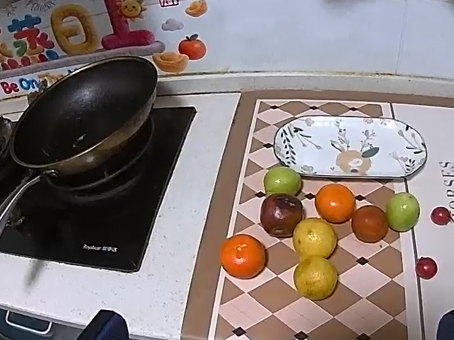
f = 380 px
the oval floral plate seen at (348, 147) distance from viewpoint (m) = 0.674
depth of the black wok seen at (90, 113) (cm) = 68.8
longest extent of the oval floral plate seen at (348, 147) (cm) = 27.7
